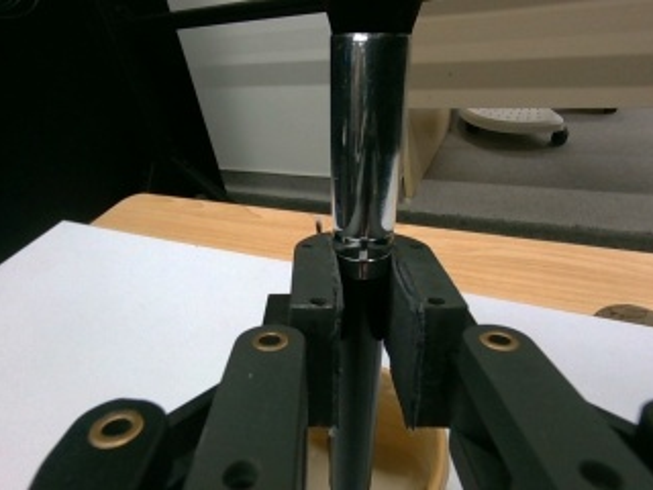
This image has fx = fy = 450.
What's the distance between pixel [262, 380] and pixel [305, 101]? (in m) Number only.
1.461
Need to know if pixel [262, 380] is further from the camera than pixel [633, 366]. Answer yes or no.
no
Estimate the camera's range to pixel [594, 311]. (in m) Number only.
0.301
